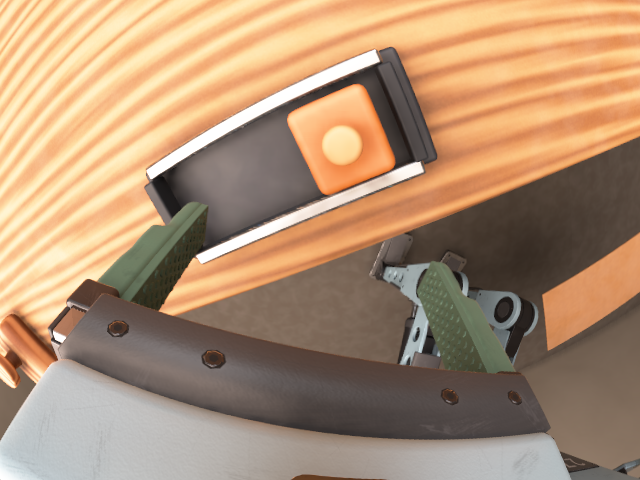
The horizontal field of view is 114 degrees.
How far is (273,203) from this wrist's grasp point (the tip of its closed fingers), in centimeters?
10.2

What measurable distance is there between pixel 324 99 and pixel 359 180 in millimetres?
52

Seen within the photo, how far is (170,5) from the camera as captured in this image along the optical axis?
0.19 meters

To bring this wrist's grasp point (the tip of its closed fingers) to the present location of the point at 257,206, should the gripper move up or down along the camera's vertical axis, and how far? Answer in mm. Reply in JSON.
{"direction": "up", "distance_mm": 31}

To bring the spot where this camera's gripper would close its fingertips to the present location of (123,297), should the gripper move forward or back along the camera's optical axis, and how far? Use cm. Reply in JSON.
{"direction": "back", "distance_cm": 7.5}

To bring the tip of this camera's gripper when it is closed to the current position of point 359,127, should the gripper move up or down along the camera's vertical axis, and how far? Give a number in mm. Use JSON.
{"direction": "up", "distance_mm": 69}

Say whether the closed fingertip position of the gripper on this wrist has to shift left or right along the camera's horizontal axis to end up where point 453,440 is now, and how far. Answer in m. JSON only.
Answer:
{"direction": "right", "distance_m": 0.027}

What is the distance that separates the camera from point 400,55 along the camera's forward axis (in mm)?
200

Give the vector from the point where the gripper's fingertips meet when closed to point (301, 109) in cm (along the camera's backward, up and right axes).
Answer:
(-2.0, 8.0, -1.0)

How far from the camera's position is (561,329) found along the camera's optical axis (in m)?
0.29

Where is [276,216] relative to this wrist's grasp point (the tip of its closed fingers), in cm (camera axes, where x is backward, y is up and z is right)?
(-7.9, 2.2, -3.1)

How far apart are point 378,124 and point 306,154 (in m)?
0.04

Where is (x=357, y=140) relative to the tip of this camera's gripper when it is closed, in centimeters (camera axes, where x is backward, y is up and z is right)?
(-0.6, 5.7, 2.0)

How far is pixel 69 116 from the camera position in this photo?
22.6 centimetres

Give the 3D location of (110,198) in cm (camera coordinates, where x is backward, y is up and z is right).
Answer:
(-26.1, 4.0, -20.1)

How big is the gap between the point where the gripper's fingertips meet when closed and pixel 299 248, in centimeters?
11.9

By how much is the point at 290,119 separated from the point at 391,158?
0.06 m

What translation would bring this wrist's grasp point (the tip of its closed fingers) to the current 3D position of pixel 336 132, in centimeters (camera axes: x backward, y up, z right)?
(-0.5, 6.0, 0.9)

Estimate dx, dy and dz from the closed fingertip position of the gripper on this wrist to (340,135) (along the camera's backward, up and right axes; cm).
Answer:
(-0.6, 5.9, 1.1)

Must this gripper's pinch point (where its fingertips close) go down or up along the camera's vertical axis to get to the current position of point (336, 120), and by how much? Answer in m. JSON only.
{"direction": "up", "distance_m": 0.073}
